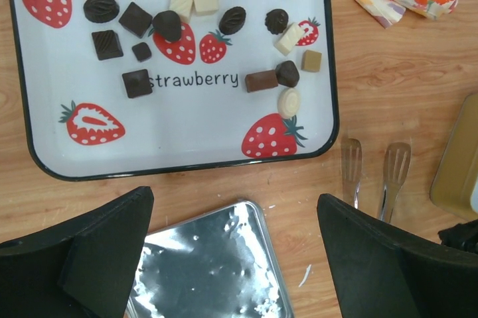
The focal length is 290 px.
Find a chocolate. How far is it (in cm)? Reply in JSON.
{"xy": [135, 20], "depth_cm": 30.9}
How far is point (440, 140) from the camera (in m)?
0.421
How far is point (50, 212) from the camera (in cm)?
31.2
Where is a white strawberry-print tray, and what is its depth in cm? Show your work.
Pixel: (200, 125)
Endpoints: (22, 91), (334, 69)
Span in pixels = √((334 - 22)² + (91 - 69)²) = 313 px
Actual span ≈ 36.1 cm
Depth = focal length × actual span / span in pixels = 290 × 36.1 / 313 = 33.4 cm
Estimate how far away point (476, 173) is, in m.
0.367
